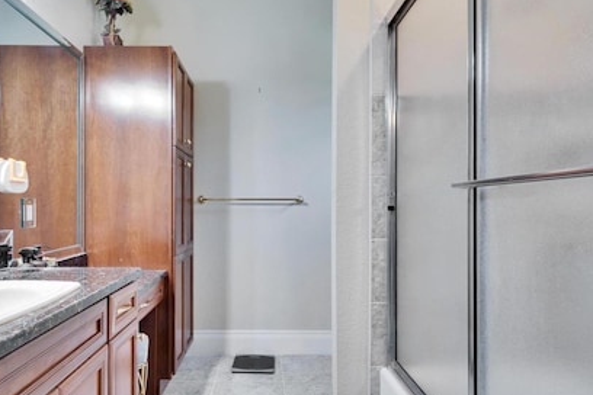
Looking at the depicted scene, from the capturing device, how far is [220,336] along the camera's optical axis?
2.59m

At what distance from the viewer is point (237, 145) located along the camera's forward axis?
2624 mm

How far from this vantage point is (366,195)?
63.7 inches

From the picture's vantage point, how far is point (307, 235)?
266 cm

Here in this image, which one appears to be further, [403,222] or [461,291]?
[403,222]

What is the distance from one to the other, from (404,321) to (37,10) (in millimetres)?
2054

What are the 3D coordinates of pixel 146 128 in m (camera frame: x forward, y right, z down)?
(1.99, -0.81, -0.37)

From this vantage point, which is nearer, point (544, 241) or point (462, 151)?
point (544, 241)

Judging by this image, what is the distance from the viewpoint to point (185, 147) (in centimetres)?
226

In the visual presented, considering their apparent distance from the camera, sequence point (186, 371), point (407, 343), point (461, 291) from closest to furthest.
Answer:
point (461, 291), point (407, 343), point (186, 371)

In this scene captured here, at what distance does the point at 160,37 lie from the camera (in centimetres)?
258

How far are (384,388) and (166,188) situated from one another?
4.57 ft

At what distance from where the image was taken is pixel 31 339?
2.37 feet

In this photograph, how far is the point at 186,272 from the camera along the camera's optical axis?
91.8 inches

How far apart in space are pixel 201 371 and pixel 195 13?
236 cm

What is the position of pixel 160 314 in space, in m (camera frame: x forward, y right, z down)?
(2.01, -0.74, 0.64)

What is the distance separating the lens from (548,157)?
0.81 meters

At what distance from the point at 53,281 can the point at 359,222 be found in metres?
1.14

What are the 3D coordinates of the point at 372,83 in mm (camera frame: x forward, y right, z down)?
(1620, 307, -471)

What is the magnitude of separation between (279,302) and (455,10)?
204 cm

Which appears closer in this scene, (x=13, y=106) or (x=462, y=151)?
(x=462, y=151)

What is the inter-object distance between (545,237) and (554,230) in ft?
0.08

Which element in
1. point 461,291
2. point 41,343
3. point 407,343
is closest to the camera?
point 41,343
